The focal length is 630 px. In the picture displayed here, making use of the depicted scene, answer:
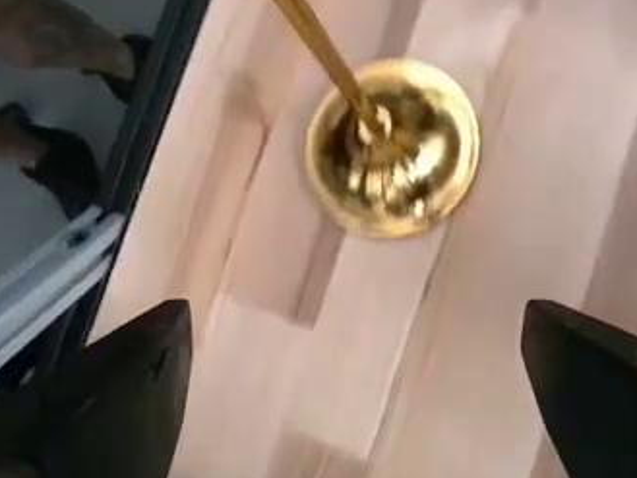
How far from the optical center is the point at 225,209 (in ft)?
0.871

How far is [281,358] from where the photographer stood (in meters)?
0.251

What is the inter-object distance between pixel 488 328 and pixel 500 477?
0.168 ft

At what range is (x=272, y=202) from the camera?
0.260 m

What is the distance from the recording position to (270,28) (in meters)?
0.273

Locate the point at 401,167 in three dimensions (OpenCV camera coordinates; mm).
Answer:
(32, -27, 239)

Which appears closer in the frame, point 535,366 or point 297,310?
point 535,366

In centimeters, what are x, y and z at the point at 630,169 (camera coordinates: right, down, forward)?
(11.1, -2.5, 22.3)

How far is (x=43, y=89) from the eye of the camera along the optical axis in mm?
1169

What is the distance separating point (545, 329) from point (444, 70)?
0.553 ft

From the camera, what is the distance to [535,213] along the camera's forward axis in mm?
229

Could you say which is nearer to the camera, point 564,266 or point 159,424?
point 159,424

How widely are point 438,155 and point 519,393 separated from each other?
0.090 metres

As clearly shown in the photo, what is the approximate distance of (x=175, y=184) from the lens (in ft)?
0.898

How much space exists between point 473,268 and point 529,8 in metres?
0.103

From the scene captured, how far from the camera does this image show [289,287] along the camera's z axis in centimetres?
25.3
